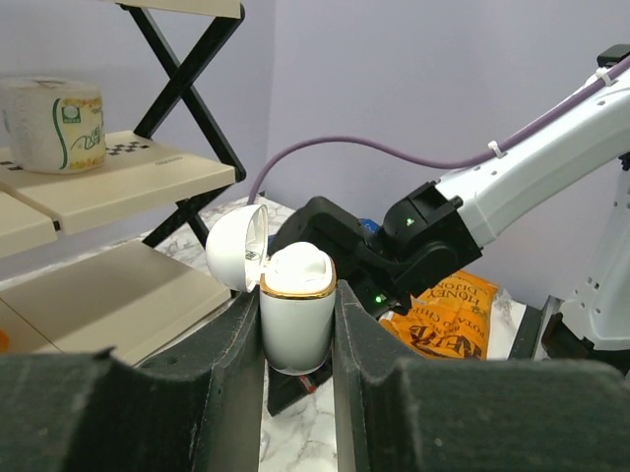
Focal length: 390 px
(1) How far do you reckon the white charging case at pixel (295, 324) is from the point at (203, 363)? Tell me briefly.
Solution: Somewhere around 3.6 centimeters.
(2) Which one is farther, camera-wise: the white charging case at pixel (295, 324) or the point at (168, 314)? Tell me briefly.
Solution: The point at (168, 314) is more distant.
(3) What's the depth to the point at (203, 363)? Tell me briefly.
Solution: 7.3 centimeters, roughly.
(4) From the camera, how far is the point at (494, 126)? Tell me briefly.
Solution: The point at (494, 126) sits about 71.1 centimeters away.
(5) How much farther from the camera is the point at (304, 73) than the point at (75, 68)? Tell me briefly.
Solution: Close to 29.8 centimeters.
